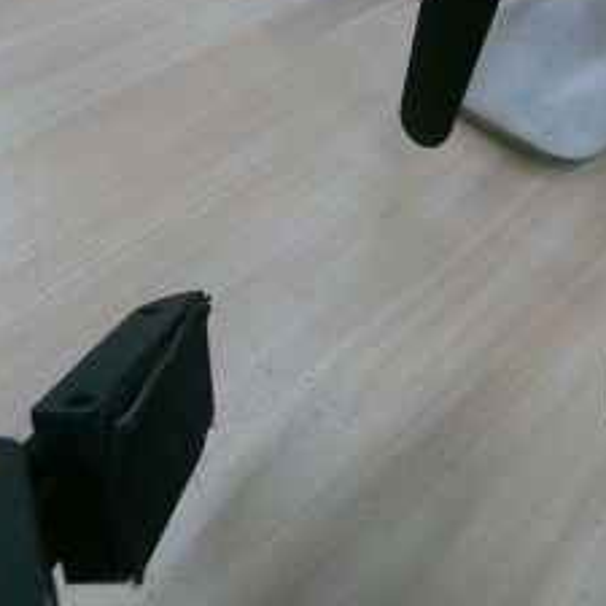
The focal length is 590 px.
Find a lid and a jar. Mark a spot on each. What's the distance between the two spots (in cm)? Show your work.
Lid: at (451, 41), depth ≈ 12.8 cm
Jar: at (583, 71), depth ≈ 20.7 cm
Gap in the image plane ≈ 6.2 cm
Depth gap = 20.7 - 12.8 = 7.9 cm
Total distance = sqrt(gap in the image plane^2 + depth gap^2) = sqrt(6.2^2 + 7.9^2) = 10.0 cm
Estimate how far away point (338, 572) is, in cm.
11.5
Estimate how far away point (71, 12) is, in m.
0.20
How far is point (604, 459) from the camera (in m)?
0.13
